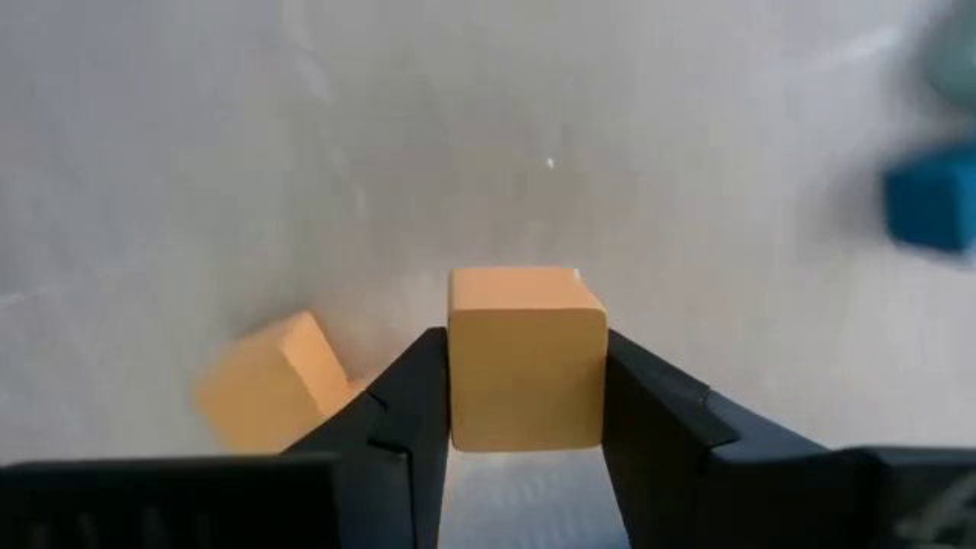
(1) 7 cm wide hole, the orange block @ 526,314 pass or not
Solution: yes
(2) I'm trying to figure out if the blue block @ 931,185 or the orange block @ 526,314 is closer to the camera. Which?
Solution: orange block
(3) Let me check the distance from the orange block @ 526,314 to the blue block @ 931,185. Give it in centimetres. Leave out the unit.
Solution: 16
